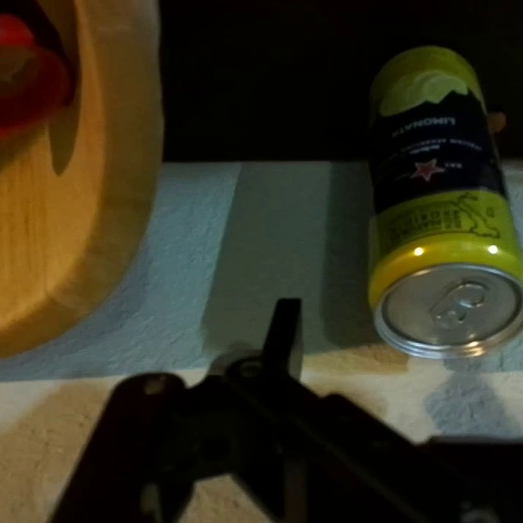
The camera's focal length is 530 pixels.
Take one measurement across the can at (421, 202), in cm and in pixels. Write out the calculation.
True size: about 4.9 cm
Edge pixels: (374, 202), (507, 203)
Apparent size = sqrt((507 - 374)^2 + (203 - 202)^2) = 133 px
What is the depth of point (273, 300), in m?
0.250
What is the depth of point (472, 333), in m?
0.191
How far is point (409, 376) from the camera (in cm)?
22.1
